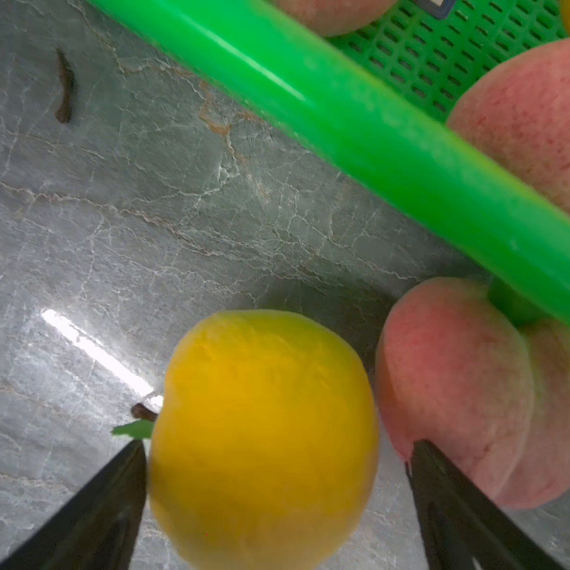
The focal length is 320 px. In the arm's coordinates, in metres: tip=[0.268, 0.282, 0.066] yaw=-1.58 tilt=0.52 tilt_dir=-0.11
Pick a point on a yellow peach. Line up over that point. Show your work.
Yellow peach: pixel (262, 433)
Spot straight below the gripper: (276, 461)
Offset right in the picture ≈ -0.004 m
Offset up in the picture ≈ 0.011 m
Picture right, in the arm's axes = (cos(yaw), sin(yaw)) = (cos(-1.58), sin(-1.58)) = (-0.009, -1.000)
Picture up, in the arm's axes = (-sin(yaw), cos(yaw)) = (1.000, -0.009)
Move = offset right · picture right + offset up · picture up = -0.004 · (-0.009, -1.000) + 0.011 · (1.000, -0.009) = (0.011, 0.004) m
Goal = tip + move = (0.268, 0.282) + (0.011, 0.004) = (0.279, 0.286) m
Length of the move = √(0.011² + 0.004²) = 0.012 m
Lined up already (within 0.02 m)? 0.012 < 0.02, so yes
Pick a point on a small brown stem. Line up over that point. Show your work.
Small brown stem: pixel (67, 88)
Spot straight below the gripper: (276, 461)
Offset right in the picture ≈ -0.093 m
Offset up in the picture ≈ 0.132 m
Picture right, in the arm's axes = (cos(yaw), sin(yaw)) = (cos(-1.58), sin(-1.58)) = (-0.009, -1.000)
Picture up, in the arm's axes = (-sin(yaw), cos(yaw)) = (1.000, -0.009)
Move = offset right · picture right + offset up · picture up = -0.093 · (-0.009, -1.000) + 0.132 · (1.000, -0.009) = (0.133, 0.092) m
Goal = tip + move = (0.268, 0.282) + (0.133, 0.092) = (0.401, 0.374) m
Length of the move = √(0.133² + 0.092²) = 0.162 m
Lined up already (within 0.02 m)? 0.162 ≥ 0.02, so no
